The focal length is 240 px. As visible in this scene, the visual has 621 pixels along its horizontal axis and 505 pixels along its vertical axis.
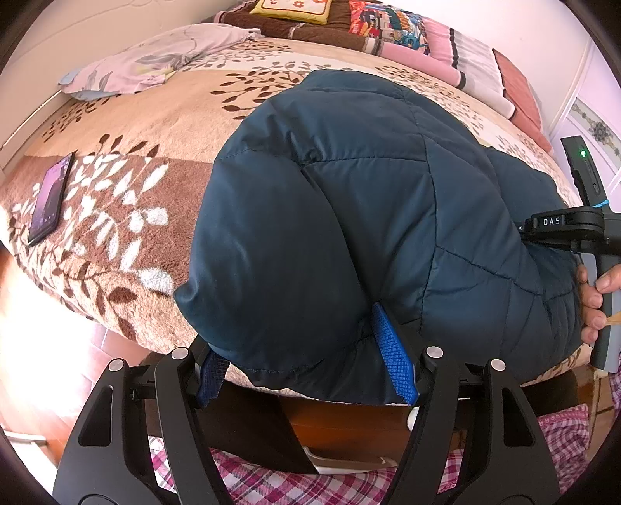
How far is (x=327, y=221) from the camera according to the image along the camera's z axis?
0.104 meters

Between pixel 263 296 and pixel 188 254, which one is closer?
pixel 263 296

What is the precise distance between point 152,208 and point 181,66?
1.605 ft

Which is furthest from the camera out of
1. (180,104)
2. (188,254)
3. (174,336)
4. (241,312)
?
(180,104)

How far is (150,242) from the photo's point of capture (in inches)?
6.48

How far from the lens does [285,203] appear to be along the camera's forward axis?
9.4cm

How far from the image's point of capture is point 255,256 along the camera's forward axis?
0.084 m

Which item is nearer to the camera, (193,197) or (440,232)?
(440,232)

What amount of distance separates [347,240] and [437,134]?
112mm

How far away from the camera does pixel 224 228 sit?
0.085m

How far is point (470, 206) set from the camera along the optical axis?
0.368ft

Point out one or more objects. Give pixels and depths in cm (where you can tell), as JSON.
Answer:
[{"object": "crumpled pale sheet", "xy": [155, 58]}, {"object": "phone", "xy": [51, 198]}, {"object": "leaf-print blanket", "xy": [148, 128], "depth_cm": 23.8}, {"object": "dark teal quilted jacket", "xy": [349, 218], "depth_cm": 11.2}]

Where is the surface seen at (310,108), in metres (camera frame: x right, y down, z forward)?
(0.002, -0.084, 0.124)

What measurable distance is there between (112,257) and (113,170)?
0.121m

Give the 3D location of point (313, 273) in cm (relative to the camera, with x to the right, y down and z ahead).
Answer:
(0.3, 1.0, 9.5)

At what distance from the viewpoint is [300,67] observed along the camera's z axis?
0.411 metres

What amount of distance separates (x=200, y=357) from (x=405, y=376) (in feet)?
0.244

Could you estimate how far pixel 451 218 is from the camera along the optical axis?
0.368 feet
